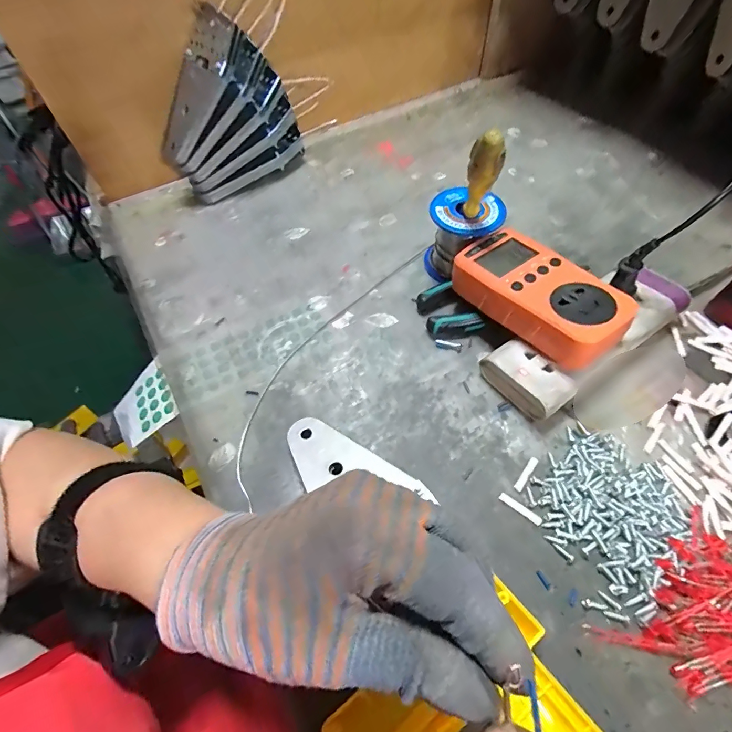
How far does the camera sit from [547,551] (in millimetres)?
256

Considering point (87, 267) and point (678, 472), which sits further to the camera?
point (87, 267)

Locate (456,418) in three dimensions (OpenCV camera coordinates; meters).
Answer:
(0.068, 0.040, 0.309)

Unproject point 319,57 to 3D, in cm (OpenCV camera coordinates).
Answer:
(-5.8, -37.6, 50.0)

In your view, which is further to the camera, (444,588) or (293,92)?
(293,92)

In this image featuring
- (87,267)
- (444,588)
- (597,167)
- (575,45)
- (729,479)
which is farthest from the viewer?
(87,267)

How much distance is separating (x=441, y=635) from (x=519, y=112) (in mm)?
619

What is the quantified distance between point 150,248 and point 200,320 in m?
0.13

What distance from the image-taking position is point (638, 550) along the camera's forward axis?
250mm

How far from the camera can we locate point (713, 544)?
250mm

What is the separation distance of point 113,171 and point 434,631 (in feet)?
1.76

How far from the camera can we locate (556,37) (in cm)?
54.6

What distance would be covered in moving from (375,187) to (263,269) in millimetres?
172

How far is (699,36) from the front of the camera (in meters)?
0.43

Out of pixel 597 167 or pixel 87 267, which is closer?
pixel 597 167

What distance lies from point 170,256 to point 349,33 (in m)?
0.35

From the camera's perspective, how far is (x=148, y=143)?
435mm

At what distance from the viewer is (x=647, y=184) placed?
451mm

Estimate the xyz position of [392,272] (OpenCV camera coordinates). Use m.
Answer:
(0.025, -0.091, 0.399)

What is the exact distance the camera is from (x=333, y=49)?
0.50 m

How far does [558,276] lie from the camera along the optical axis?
0.30m

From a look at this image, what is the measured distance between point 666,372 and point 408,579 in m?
0.30

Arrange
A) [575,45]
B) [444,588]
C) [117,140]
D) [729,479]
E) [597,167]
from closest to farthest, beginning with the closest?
[444,588]
[729,479]
[117,140]
[597,167]
[575,45]
